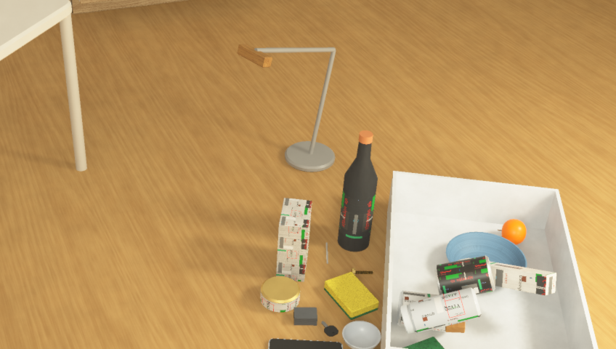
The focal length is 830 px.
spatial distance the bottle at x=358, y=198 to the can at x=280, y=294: 1 foot.
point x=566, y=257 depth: 6 feet.
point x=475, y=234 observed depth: 6 feet.
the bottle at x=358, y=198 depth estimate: 6 feet.
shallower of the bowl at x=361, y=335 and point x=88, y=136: The bowl at x=361, y=335.
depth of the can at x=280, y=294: 6 feet.
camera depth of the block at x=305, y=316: 6 feet.
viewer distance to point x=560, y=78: 9 feet.
